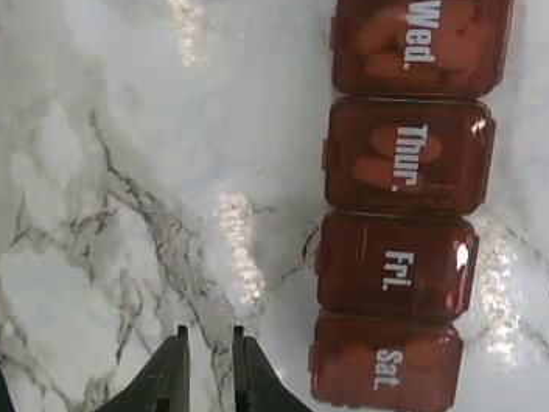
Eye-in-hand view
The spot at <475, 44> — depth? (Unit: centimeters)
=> It's roughly 14.8 centimeters from the lens.
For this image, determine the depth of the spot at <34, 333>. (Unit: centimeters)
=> That's 20.9 centimeters.
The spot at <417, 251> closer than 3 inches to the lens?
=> no
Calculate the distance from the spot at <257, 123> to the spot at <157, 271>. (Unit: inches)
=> ~2.3 inches
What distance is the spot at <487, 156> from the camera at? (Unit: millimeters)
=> It's roughly 152 millimeters from the lens.
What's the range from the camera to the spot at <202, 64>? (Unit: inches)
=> The depth is 7.1 inches.
